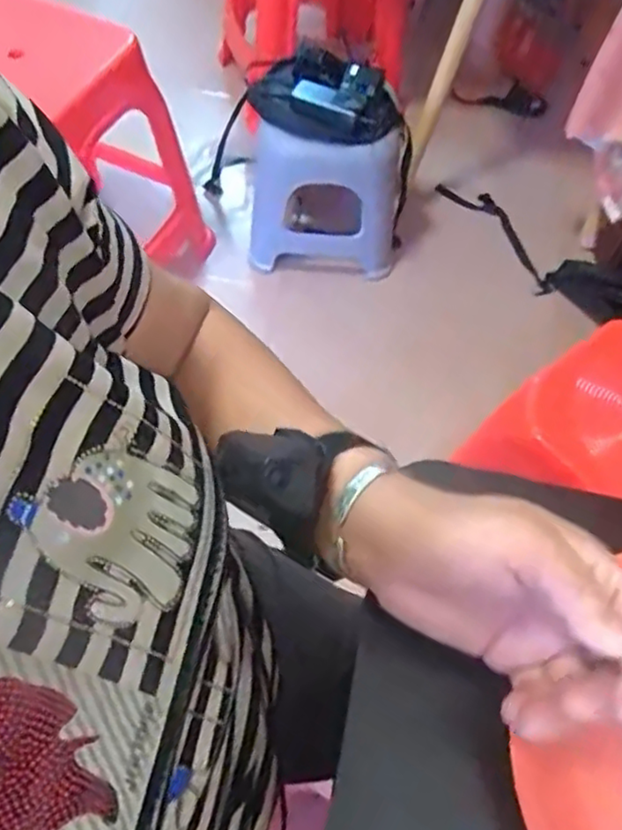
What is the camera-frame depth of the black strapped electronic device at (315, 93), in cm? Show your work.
Opposite edges: (264, 74), (399, 125)
Actual span parallel to the image plane ≈ 26.4 cm
Apparent span = √((399 − 264)² + (125 − 74)²) = 144 px
Focal length ≈ 650 px
Distance = focal length × actual span ÷ apparent span = 650 × 26.4 ÷ 144 = 119.2 cm
